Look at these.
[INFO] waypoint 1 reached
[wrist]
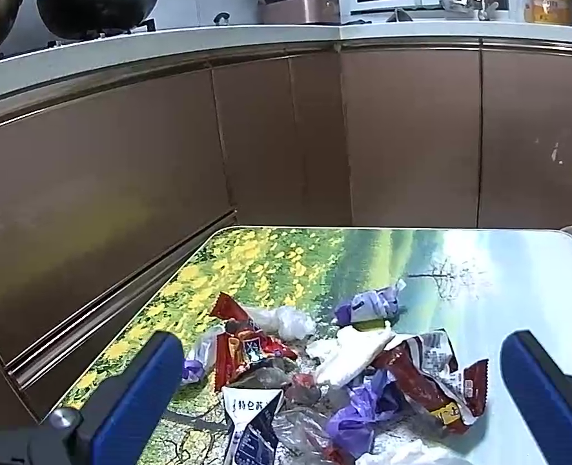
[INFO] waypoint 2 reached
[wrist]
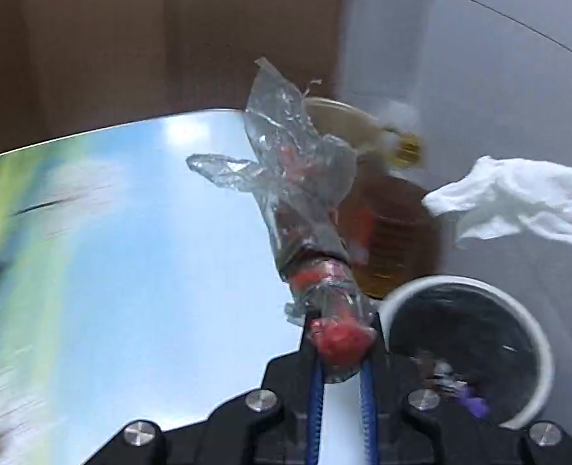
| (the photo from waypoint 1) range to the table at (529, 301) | 385 mm |
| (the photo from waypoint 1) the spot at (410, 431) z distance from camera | 281 mm |
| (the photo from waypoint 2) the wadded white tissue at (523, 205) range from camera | 180 mm |
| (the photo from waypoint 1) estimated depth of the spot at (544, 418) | 72 mm |
